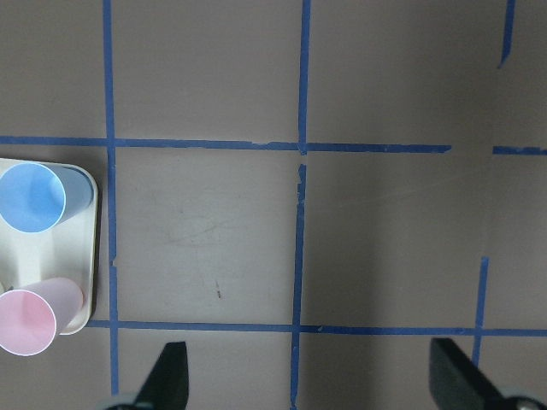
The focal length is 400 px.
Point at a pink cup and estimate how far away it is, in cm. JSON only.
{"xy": [37, 311], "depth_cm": 48.7}
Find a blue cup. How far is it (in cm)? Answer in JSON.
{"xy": [40, 196], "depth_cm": 48.2}
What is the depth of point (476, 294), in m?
0.523
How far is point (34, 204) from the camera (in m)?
0.472
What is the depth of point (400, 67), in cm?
48.6
